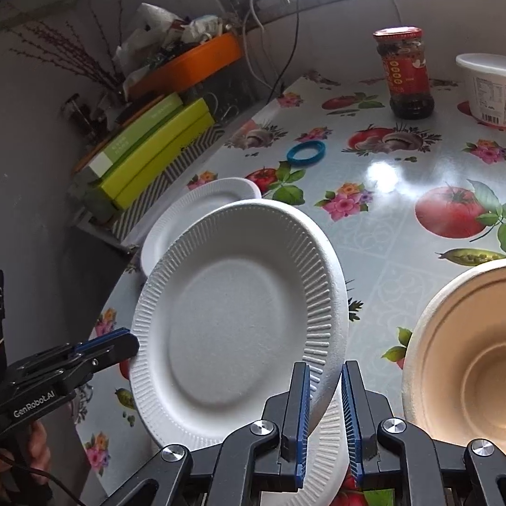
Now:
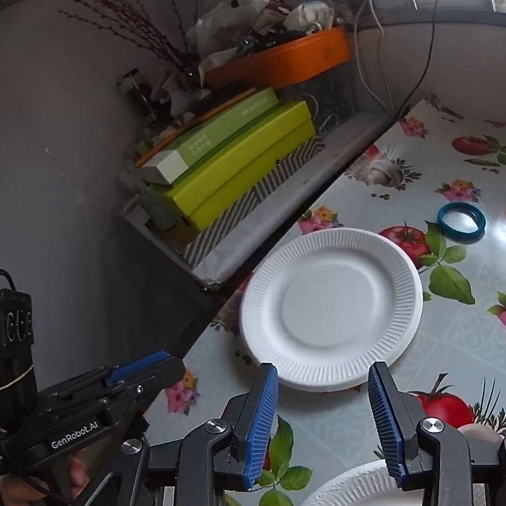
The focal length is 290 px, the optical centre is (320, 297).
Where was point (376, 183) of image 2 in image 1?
[250, 147]
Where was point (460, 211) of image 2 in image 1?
[308, 147]
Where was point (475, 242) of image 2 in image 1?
[315, 164]
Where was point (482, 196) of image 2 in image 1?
[332, 134]
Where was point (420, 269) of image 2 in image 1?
[266, 192]
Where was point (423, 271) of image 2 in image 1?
[268, 193]
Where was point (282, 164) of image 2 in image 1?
[186, 151]
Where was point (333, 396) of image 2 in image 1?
hidden
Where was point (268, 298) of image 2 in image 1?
[161, 239]
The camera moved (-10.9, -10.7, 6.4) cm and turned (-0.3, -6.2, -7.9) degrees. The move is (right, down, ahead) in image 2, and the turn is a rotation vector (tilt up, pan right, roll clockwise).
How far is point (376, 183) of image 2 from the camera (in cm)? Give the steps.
Same point in image 1: (250, 147)
Lens distortion: too large to triangulate
Depth by eye ~ 36.5 cm
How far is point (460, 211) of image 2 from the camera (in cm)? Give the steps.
Same point in image 1: (308, 147)
Lens distortion: too large to triangulate
Depth by eye ~ 29.4 cm
